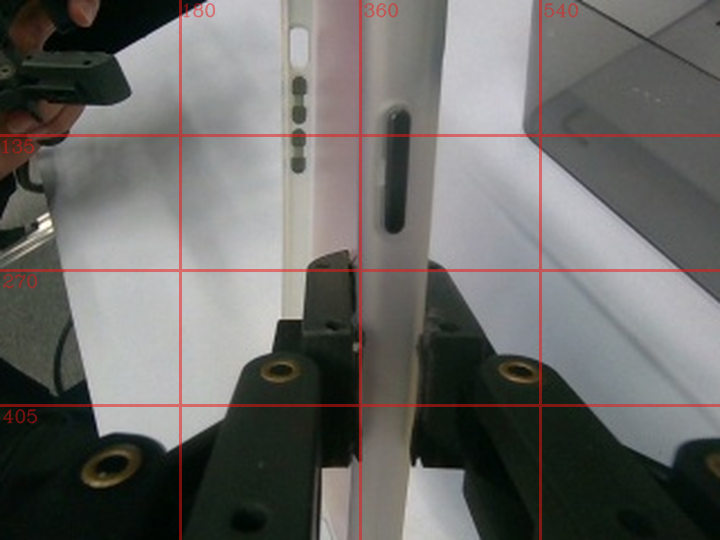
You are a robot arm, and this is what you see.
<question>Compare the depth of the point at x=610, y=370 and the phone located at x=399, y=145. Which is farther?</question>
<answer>the point at x=610, y=370</answer>
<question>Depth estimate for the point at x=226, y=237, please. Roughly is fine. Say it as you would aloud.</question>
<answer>three hundred seven millimetres</answer>
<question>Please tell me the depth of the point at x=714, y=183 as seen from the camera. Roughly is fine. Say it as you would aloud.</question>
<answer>one hundred ninety-five millimetres</answer>
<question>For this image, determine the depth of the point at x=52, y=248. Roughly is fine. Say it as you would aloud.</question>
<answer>one thousand two hundred sixty-two millimetres</answer>
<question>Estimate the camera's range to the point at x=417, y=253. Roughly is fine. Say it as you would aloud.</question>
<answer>seventy-four millimetres</answer>
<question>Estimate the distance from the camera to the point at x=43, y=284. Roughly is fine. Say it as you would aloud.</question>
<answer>one thousand two hundred nine millimetres</answer>
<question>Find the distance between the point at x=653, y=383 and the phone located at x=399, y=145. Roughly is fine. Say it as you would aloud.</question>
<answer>two hundred seven millimetres</answer>
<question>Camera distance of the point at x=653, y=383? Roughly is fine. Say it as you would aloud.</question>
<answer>two hundred twenty-one millimetres</answer>
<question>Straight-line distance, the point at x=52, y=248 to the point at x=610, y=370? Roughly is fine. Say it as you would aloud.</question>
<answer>one thousand four hundred six millimetres</answer>
